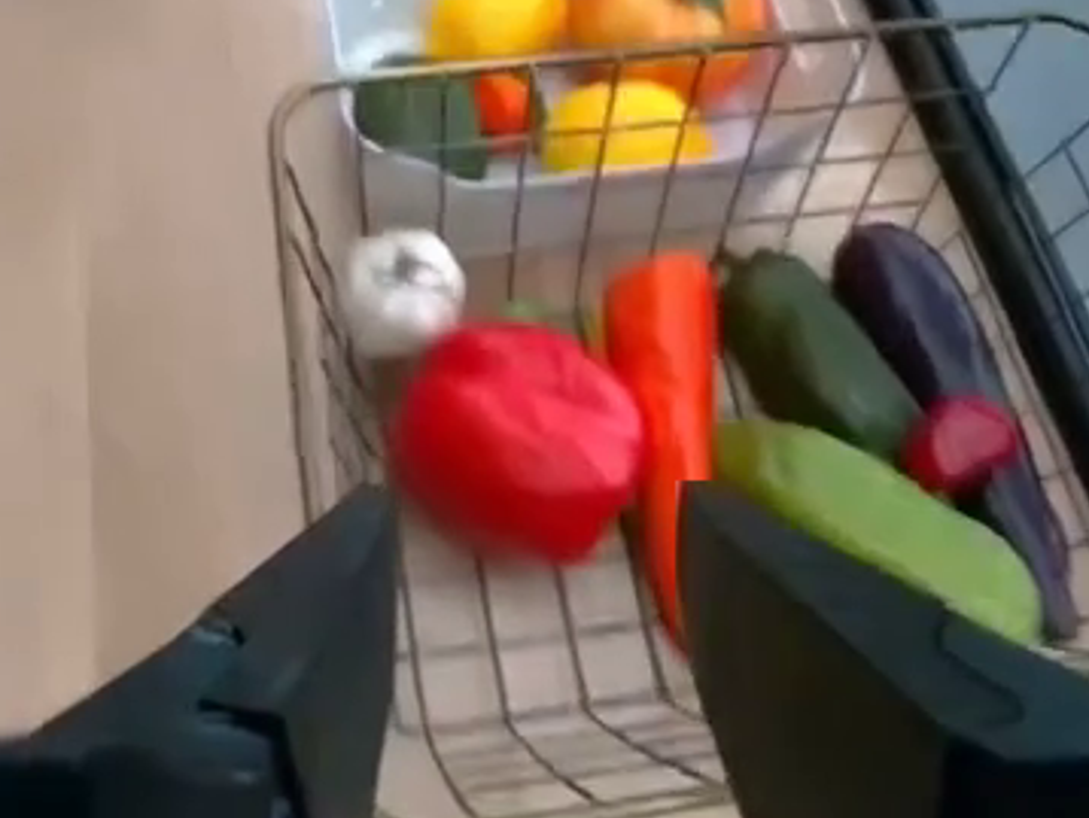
**Question:** Any idea how wide the red pepper at pixel column 515, row 433 is? Roughly is fine.
**Answer:** roughly 3 inches

**Question:** What's the camera depth reading for the purple eggplant? Roughly is fine.
**Answer:** roughly 15 inches

